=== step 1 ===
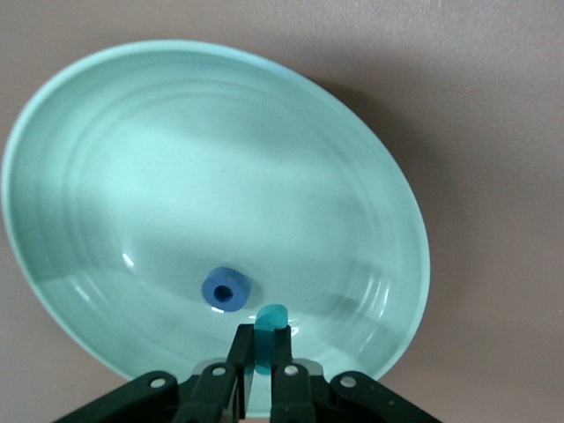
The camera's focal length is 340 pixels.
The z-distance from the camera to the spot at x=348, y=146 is 0.134 m.
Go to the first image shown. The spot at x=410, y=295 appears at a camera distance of 0.149 m.
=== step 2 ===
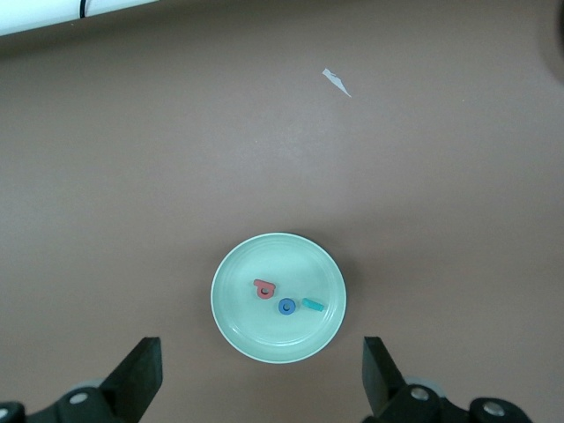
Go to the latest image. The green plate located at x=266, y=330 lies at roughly 0.525 m from the camera.
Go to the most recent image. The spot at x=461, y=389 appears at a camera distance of 0.531 m.
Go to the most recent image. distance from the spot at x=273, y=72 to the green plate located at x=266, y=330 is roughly 0.385 m
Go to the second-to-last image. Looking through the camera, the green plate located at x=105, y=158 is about 0.162 m away.
